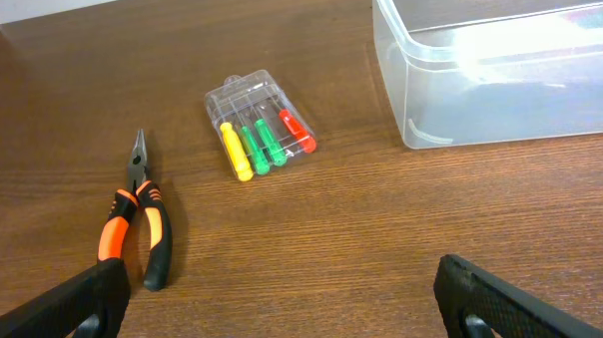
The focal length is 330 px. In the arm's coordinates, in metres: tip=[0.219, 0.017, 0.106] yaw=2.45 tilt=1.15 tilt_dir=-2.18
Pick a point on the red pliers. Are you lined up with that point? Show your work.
Red pliers: at (142, 193)
Where the gripper would land if lowered vertically: below the image
Gap right in the image ≈ -0.134 m
Gap up in the image ≈ 0.107 m
Image right, in the arm's axes = (cos(yaw), sin(yaw)) = (cos(2.45), sin(2.45)) = (-0.770, 0.638)
Image up, in the arm's axes = (-sin(yaw), cos(yaw)) = (-0.638, -0.770)
Move = gap right × image right + gap up × image up = -0.134 × (-0.770, 0.638) + 0.107 × (-0.638, -0.770) = (0.035, -0.168) m
Target = tip + move = (0.219, 0.017) + (0.035, -0.168) = (0.254, -0.151) m
Length of the move = √(0.035² + (-0.168)²) = 0.172 m
Lined up (within 0.02 m)? 0.172 ≥ 0.02, so no
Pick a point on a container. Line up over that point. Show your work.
Container: at (464, 80)
Where the gripper would land if lowered vertically: below the image
Gap right in the image ≈ 0.101 m
Gap up in the image ≈ 0.126 m
Image right, in the arm's axes = (cos(yaw), sin(yaw)) = (cos(2.45), sin(2.45)) = (-0.770, 0.638)
Image up, in the arm's axes = (-sin(yaw), cos(yaw)) = (-0.638, -0.770)
Move = gap right × image right + gap up × image up = 0.101 × (-0.770, 0.638) + 0.126 × (-0.638, -0.770) = (-0.158, -0.033) m
Target = tip + move = (0.219, 0.017) + (-0.158, -0.033) = (0.061, -0.016) m
Length of the move = √((-0.158)² + (-0.033)²) = 0.161 m
Already lined up (within 0.02 m)? 0.161 ≥ 0.02, so no
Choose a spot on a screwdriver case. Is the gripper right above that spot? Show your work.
Screwdriver case: at (267, 135)
Where the gripper would land if lowered vertically: below the image
Gap right in the image ≈ -0.036 m
Gap up in the image ≈ 0.161 m
Image right, in the arm's axes = (cos(yaw), sin(yaw)) = (cos(2.45), sin(2.45)) = (-0.770, 0.638)
Image up, in the arm's axes = (-sin(yaw), cos(yaw)) = (-0.638, -0.770)
Move = gap right × image right + gap up × image up = -0.036 × (-0.770, 0.638) + 0.161 × (-0.638, -0.770) = (-0.075, -0.147) m
Target = tip + move = (0.219, 0.017) + (-0.075, -0.147) = (0.144, -0.130) m
Length of the move = √((-0.075)² + (-0.147)²) = 0.165 m
Lined up (within 0.02 m)? 0.165 ≥ 0.02, so no
